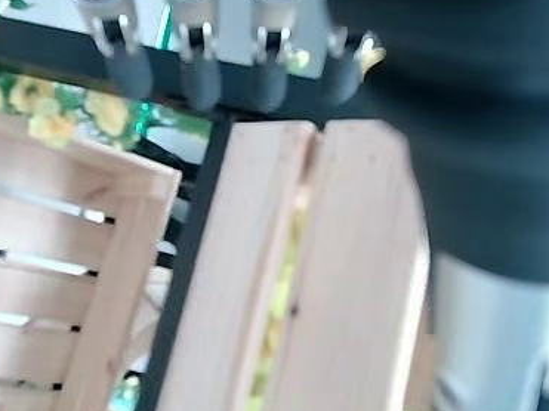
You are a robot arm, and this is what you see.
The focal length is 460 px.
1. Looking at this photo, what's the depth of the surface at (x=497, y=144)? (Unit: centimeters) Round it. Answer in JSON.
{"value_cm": 7}
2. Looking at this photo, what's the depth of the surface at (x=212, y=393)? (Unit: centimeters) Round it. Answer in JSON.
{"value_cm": 22}
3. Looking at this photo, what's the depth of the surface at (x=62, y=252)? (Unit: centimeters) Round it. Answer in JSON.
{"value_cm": 55}
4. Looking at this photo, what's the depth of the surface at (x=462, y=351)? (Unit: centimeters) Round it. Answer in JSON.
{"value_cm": 12}
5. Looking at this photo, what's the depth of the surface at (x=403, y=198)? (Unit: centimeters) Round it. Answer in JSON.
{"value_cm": 20}
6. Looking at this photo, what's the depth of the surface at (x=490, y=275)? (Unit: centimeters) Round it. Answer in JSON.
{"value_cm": 9}
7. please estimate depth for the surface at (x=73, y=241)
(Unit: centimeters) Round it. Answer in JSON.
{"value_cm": 56}
